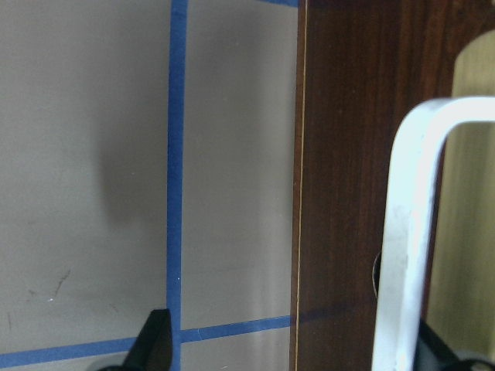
The white bent bar handle at (x=425, y=127) lies roughly 3.9 inches from the fingertips.
